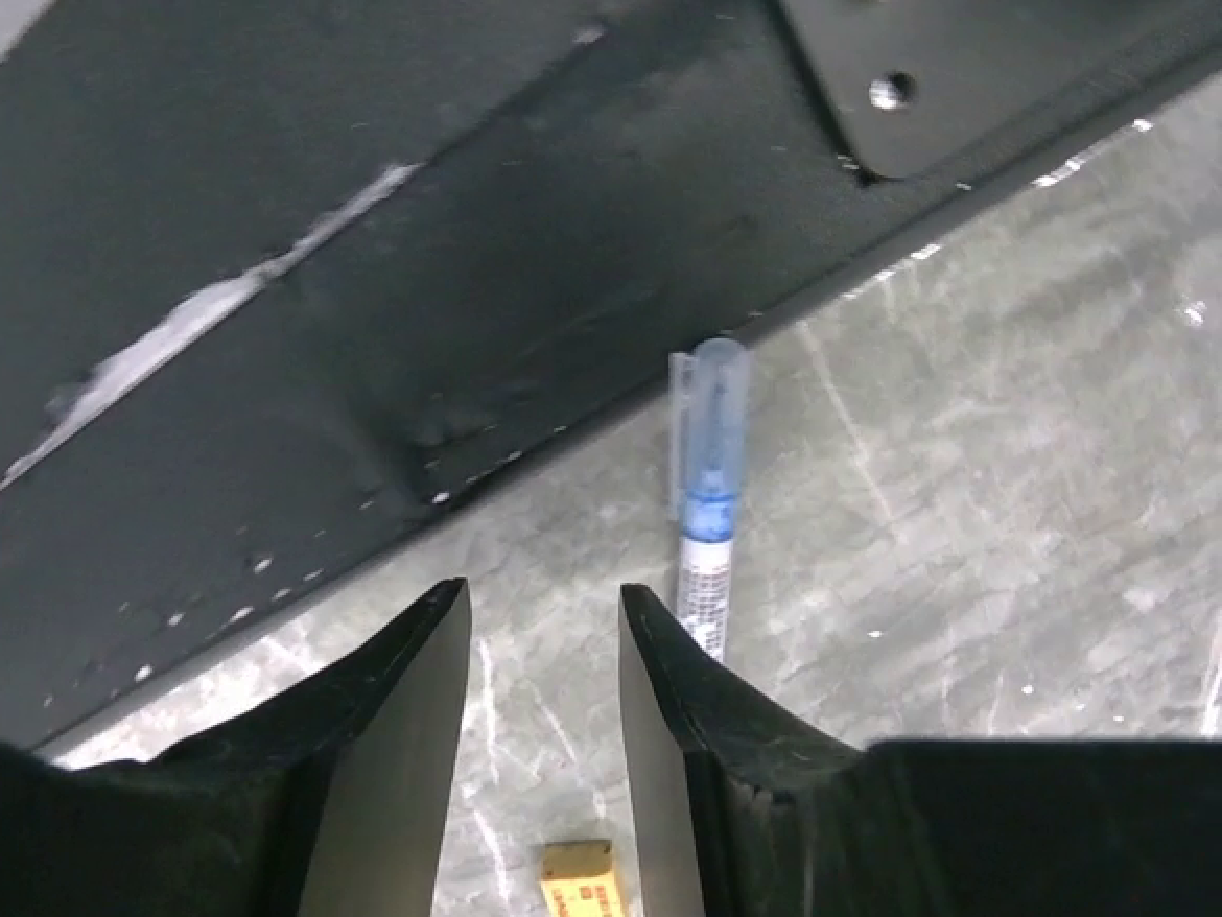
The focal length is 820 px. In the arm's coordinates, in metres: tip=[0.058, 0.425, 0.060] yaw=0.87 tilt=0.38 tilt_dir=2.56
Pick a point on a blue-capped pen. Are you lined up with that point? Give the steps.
Blue-capped pen: at (707, 491)
Where the gripper would land: (556, 485)
Error right in the picture: about 0.033 m
Error up in the picture: about 0.004 m
Picture right, in the arm's axes = (cos(yaw), sin(yaw)) = (cos(0.87), sin(0.87)) = (0.645, 0.764)
Picture up, in the arm's axes = (-sin(yaw), cos(yaw)) = (-0.764, 0.645)
Move = error right * picture right + error up * picture up = 0.033 * (0.645, 0.764) + 0.004 * (-0.764, 0.645) = (0.018, 0.028) m
Goal = tip + move = (0.058, 0.425) + (0.018, 0.028) = (0.076, 0.453) m
Distance to move = sqrt(0.018^2 + 0.028^2) = 0.033 m
Lined up (within 0.02 m)? 0.033 >= 0.02, so no
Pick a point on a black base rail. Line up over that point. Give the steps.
Black base rail: at (303, 314)
Where the gripper would land: (556, 485)
Error right in the picture: about -0.052 m
Error up in the picture: about 0.040 m
Picture right, in the arm's axes = (cos(yaw), sin(yaw)) = (cos(0.87), sin(0.87)) = (0.645, 0.764)
Picture up, in the arm's axes = (-sin(yaw), cos(yaw)) = (-0.764, 0.645)
Move = error right * picture right + error up * picture up = -0.052 * (0.645, 0.764) + 0.040 * (-0.764, 0.645) = (-0.064, -0.014) m
Goal = tip + move = (0.058, 0.425) + (-0.064, -0.014) = (-0.006, 0.411) m
Distance to move = sqrt((-0.064)^2 + (-0.014)^2) = 0.066 m
Lined up before moving (within 0.02 m)? 0.066 >= 0.02, so no
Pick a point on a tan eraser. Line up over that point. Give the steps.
Tan eraser: at (585, 895)
Where the gripper would land: (556, 485)
Error right in the picture: about 0.008 m
Error up in the picture: about -0.128 m
Picture right, in the arm's axes = (cos(yaw), sin(yaw)) = (cos(0.87), sin(0.87)) = (0.645, 0.764)
Picture up, in the arm's axes = (-sin(yaw), cos(yaw)) = (-0.764, 0.645)
Move = error right * picture right + error up * picture up = 0.008 * (0.645, 0.764) + (-0.128) * (-0.764, 0.645) = (0.103, -0.076) m
Goal = tip + move = (0.058, 0.425) + (0.103, -0.076) = (0.161, 0.349) m
Distance to move = sqrt(0.103^2 + (-0.076)^2) = 0.128 m
Lined up before moving (within 0.02 m)? 0.128 >= 0.02, so no
